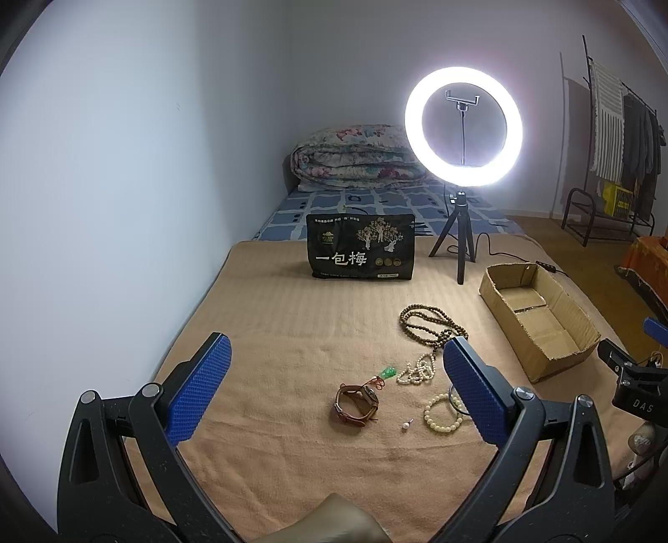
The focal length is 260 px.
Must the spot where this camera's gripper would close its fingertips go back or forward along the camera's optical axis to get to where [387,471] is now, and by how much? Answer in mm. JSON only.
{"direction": "forward", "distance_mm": 100}

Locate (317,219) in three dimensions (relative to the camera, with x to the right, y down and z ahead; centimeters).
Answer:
(-3.9, -9.5, 55.2)

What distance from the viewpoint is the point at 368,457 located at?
0.826ft

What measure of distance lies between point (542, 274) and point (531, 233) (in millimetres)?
1410

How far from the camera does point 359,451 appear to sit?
259 millimetres

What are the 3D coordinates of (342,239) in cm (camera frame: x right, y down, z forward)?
(1.6, -5.3, 55.9)

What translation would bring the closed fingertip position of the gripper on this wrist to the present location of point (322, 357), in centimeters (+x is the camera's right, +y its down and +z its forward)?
(-1.9, 11.8, 26.8)

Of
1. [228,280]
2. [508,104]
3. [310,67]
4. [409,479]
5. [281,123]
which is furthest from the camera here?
[310,67]

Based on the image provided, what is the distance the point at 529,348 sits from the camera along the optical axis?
11.81 inches

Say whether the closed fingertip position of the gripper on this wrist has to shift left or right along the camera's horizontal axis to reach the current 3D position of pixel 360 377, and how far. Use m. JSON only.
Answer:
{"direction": "right", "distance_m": 0.039}

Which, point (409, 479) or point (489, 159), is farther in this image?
point (489, 159)

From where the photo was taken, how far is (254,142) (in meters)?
0.849

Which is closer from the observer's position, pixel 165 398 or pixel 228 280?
pixel 165 398

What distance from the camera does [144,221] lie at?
371 millimetres

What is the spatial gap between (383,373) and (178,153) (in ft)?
1.924

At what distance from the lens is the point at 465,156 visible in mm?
462

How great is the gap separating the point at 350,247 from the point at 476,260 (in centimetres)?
35.2

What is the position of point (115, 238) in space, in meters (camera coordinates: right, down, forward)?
(-0.354, -0.041, 0.302)

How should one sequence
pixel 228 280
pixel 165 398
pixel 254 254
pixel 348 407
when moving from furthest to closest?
1. pixel 254 254
2. pixel 228 280
3. pixel 348 407
4. pixel 165 398

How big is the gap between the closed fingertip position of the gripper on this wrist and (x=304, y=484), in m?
0.250

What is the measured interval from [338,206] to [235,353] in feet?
2.598

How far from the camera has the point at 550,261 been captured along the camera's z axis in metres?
0.586

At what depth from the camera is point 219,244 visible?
653 mm

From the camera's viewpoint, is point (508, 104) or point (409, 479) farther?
point (508, 104)

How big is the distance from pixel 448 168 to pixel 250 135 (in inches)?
27.07

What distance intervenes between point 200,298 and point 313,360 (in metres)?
0.337

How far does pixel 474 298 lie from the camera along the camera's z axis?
488 millimetres
